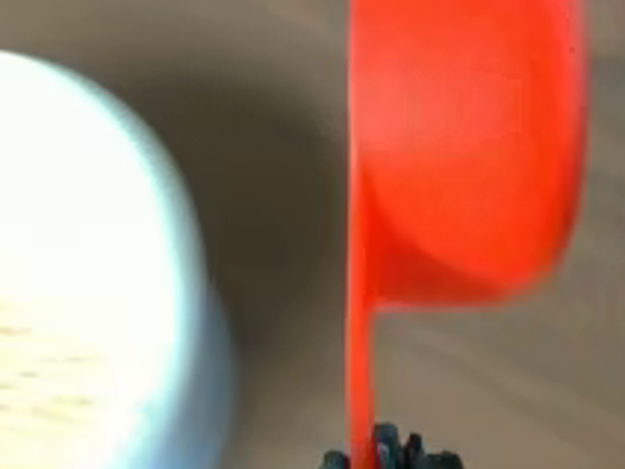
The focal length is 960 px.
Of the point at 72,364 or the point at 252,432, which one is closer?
the point at 72,364

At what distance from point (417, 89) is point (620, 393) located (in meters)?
0.27

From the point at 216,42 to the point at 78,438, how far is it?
17.7 cm

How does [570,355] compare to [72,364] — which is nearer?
[72,364]

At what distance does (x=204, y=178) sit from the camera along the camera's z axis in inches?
15.12

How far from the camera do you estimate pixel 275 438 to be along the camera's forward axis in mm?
345

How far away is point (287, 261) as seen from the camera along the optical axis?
36.8 cm

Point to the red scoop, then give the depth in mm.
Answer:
(458, 81), 98 mm

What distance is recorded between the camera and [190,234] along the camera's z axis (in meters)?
0.38

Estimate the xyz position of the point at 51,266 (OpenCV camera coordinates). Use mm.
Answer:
(-89, 11, 332)

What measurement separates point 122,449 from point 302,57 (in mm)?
203

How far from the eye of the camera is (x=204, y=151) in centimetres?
38.8

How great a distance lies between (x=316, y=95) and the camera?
1.283ft

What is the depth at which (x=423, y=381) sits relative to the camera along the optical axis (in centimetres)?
34.7

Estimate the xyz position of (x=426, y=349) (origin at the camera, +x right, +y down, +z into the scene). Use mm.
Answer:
(42, 42, 351)

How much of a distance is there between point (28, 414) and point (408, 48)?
251 mm

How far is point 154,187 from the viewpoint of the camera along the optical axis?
27.1 cm
